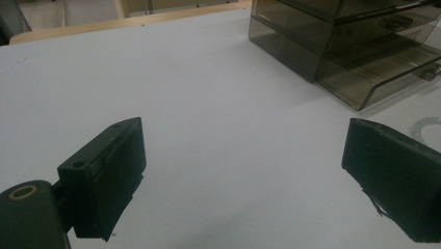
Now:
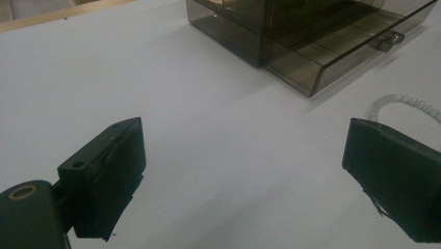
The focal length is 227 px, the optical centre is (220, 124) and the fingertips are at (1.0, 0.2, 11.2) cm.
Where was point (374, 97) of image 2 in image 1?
[418, 117]
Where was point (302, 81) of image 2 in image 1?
[351, 97]
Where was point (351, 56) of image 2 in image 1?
[398, 80]
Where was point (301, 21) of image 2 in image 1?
[353, 47]
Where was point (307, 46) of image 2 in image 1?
[354, 69]
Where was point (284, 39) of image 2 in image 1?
[337, 61]
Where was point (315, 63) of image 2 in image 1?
[368, 82]
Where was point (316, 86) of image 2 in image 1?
[367, 101]
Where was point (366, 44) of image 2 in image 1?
[411, 72]
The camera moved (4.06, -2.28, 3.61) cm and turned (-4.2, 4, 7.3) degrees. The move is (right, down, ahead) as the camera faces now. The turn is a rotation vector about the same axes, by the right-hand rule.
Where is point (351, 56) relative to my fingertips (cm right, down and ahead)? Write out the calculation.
In image 1: (398, 80)
Lens distortion: small, but the shift is too small to rely on once the turn is undone
Estimated depth ~ 19.1 cm
Right of the camera = (x - centre x) * depth / focal length = (351 - 220) * 19.1 / 227 = 11.0 cm
Down from the camera = (y - centre y) * depth / focal length = (56 - 124) * 19.1 / 227 = -5.7 cm
From the fingertips = (right, down, depth) - fingertips = (11.0, -5.7, 19.1) - (1.0, 0.2, 11.2) = (10.0, -5.9, 7.9) cm
Between the fingers? no
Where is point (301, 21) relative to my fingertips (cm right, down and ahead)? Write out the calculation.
In image 1: (353, 47)
Lens distortion: small
Without the rotation = (353, 47) rotated by (4.2, -4, -7.3) degrees = (325, 16)
Parallax in x = 325 - 301 = 24 px
Pixels from centre = 325 - 220 = 105 px
Depth = (focal length * move right - pixels from centre * move ahead) / parallax = (227 * 4.06 - 105 * 3.61) / 24 = (921.62 - 379.05) / 24 = 542.57 / 24 = 22.6 cm
Right of the camera = (x - centre x) * depth / focal length = (301 - 220) * 22.6 / 227 = 8.1 cm
Down from the camera = (y - centre y) * depth / focal length = (21 - 124) * 22.6 / 227 = -10.3 cm
From the fingertips = (right, down, depth) - fingertips = (8.1, -10.3, 22.6) - (1.0, 0.2, 11.2) = (7.1, -10.5, 11.4) cm
Between the fingers? no
